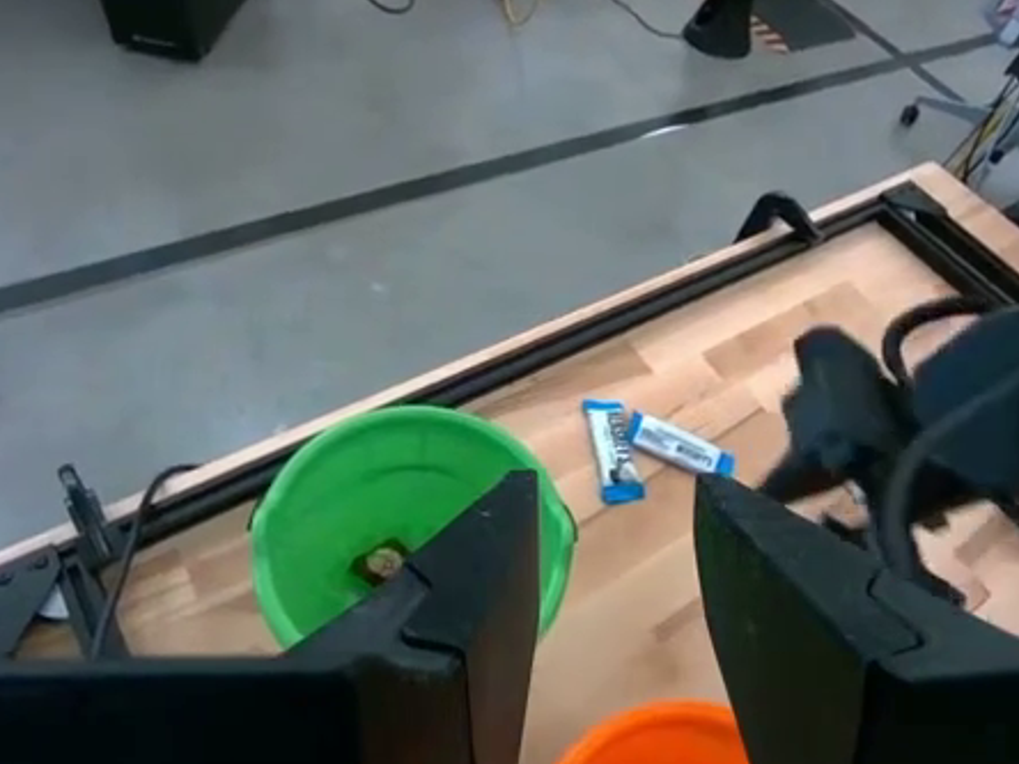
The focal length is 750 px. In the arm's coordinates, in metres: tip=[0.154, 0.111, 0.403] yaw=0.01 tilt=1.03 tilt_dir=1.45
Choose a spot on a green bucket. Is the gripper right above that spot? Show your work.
Green bucket: pixel (391, 473)
Going straight down, the gripper lands: below the picture
Error right in the picture ≈ -0.046 m
Error up in the picture ≈ 0.188 m
Picture right, in the arm's axes = (cos(yaw), sin(yaw)) = (cos(0.01), sin(0.01)) = (1.000, 0.010)
Picture up, in the arm's axes = (-sin(yaw), cos(yaw)) = (-0.010, 1.000)
Move = error right × picture right + error up × picture up = -0.046 × (1.000, 0.010) + 0.188 × (-0.010, 1.000) = (-0.048, 0.188) m
Goal = tip + move = (0.154, 0.111) + (-0.048, 0.188) = (0.106, 0.299) m
Distance to move = √((-0.048)² + 0.188²) = 0.194 m
Lined up (within 0.02 m)? 0.194 ≥ 0.02, so no
